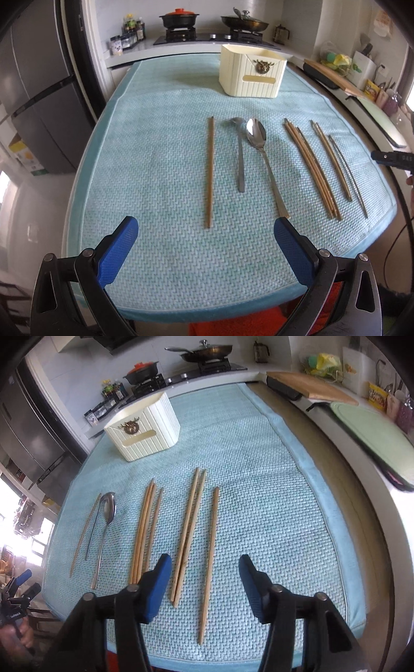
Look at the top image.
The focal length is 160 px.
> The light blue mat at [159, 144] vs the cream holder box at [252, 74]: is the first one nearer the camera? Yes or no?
yes
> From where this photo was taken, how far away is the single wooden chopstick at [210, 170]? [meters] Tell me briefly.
From the viewpoint of this photo, the single wooden chopstick at [210, 170] is 0.257 m away.
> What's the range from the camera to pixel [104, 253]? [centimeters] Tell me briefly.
The distance between the lens and pixel [104, 253] is 6.2 cm.
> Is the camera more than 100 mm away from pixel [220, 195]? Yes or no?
yes
